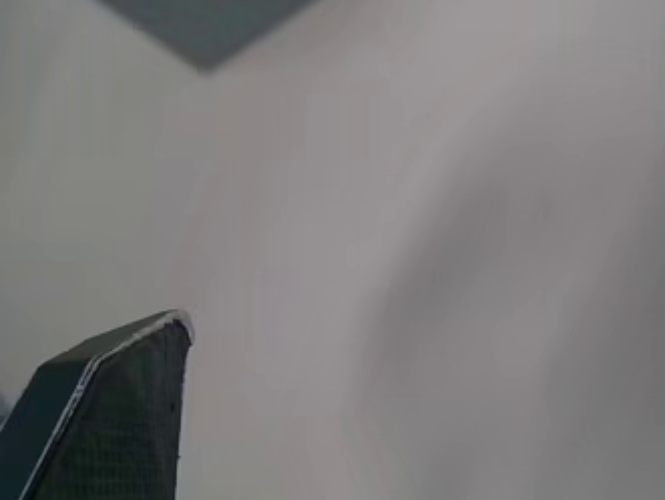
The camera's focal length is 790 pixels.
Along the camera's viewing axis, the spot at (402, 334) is 18.5 cm out.
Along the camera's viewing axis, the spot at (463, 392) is 17.3 cm out.
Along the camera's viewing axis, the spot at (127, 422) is 8.2 cm out.
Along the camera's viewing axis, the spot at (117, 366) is 8.2 cm out.
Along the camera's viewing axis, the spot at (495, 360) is 17.2 cm out.
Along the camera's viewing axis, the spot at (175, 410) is 9.9 cm out.
